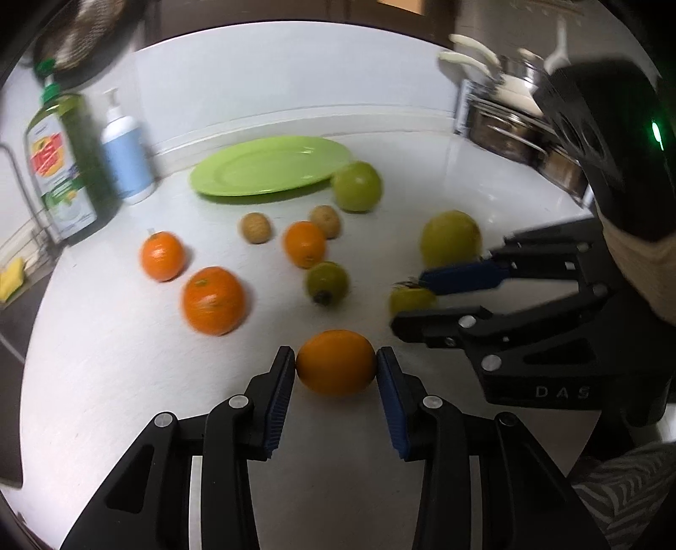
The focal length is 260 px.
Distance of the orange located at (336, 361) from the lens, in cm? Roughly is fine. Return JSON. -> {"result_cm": 11}
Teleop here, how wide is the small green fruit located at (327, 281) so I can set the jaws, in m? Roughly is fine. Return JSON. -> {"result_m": 0.03}
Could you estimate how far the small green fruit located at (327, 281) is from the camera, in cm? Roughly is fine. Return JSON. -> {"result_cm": 15}
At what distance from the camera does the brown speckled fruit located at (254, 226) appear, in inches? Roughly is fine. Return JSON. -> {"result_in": 8}
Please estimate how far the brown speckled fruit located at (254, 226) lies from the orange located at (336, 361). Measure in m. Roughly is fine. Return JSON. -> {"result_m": 0.14}
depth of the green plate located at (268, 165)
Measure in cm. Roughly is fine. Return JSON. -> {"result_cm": 33}
